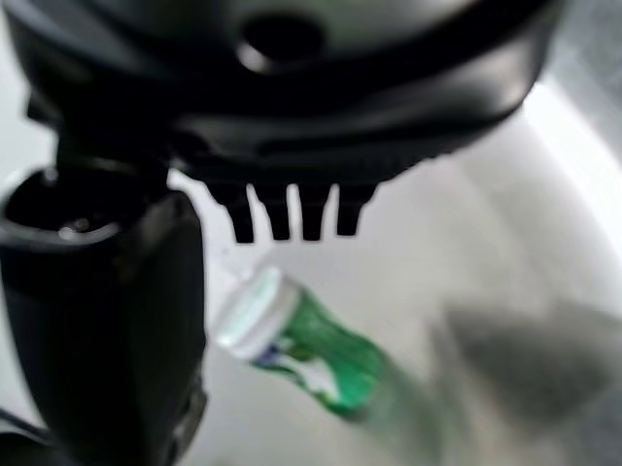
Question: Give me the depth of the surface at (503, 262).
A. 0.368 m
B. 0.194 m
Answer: B

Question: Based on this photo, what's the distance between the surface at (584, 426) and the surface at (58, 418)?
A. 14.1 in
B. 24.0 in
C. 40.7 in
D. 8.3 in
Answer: D

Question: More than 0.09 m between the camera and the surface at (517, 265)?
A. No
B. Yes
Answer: B

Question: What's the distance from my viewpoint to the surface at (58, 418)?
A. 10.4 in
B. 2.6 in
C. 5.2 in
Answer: B

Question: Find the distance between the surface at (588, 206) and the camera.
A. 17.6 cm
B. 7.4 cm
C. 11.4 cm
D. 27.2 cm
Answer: A

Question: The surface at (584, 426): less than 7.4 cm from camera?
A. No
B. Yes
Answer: A

